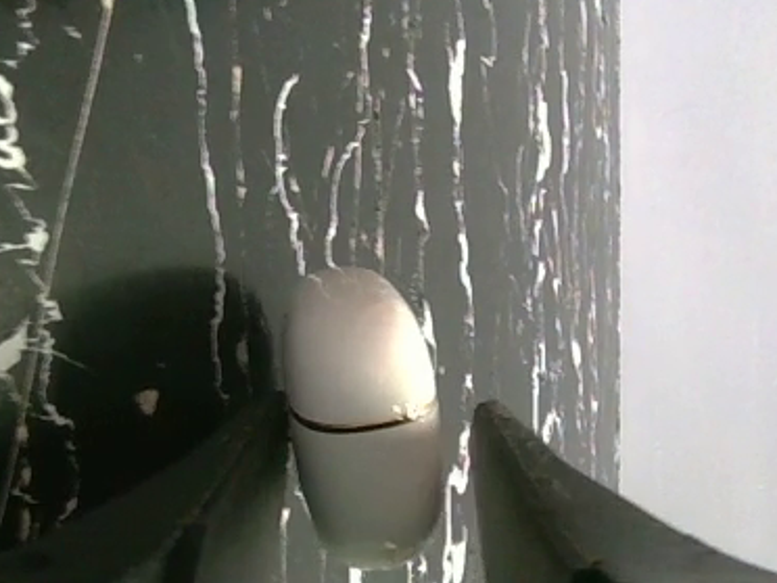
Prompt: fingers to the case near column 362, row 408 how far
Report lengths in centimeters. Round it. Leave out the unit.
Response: 3

